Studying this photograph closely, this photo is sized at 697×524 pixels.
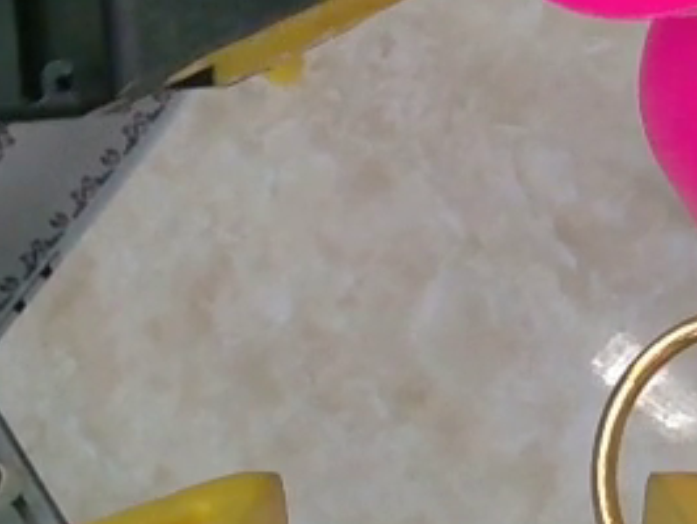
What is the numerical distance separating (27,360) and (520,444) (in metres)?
0.350

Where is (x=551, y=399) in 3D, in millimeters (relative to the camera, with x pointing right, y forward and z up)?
(97, 494, -65)

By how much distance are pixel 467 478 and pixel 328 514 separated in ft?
0.258

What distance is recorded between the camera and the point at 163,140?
0.696 meters

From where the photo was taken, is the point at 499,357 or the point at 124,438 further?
the point at 124,438

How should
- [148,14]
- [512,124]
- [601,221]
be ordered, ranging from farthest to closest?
[512,124]
[601,221]
[148,14]

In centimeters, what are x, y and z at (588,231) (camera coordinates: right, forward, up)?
(12.0, 50.8, 1.5)

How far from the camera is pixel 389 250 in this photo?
57.1cm

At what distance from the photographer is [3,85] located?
0.567 feet

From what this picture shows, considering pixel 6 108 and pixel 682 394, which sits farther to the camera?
pixel 682 394

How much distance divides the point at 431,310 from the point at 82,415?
0.785ft

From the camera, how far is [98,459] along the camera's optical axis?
2.089 ft

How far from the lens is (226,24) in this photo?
16.9cm

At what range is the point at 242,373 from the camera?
599 millimetres

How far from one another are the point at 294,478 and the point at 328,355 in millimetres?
65

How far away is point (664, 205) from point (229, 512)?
1.439 feet

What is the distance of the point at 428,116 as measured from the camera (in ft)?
1.915

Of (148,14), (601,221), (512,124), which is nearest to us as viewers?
(148,14)

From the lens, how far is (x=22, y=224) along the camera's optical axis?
76.7 centimetres

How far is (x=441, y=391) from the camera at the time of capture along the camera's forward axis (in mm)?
527

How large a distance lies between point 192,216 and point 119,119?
145 mm

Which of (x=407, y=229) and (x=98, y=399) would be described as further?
(x=98, y=399)

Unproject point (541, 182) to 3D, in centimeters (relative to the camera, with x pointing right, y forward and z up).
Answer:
(10.1, 53.2, 4.2)
